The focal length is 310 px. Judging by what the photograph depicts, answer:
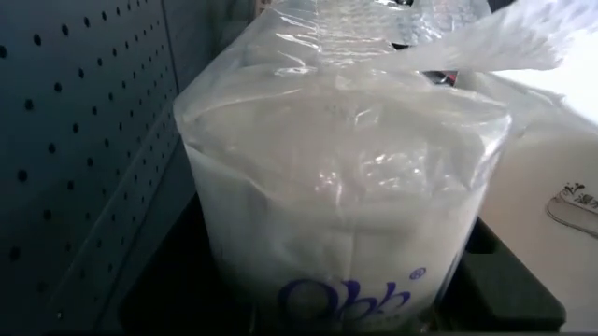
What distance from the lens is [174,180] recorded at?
0.351 meters

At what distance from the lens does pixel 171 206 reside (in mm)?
314
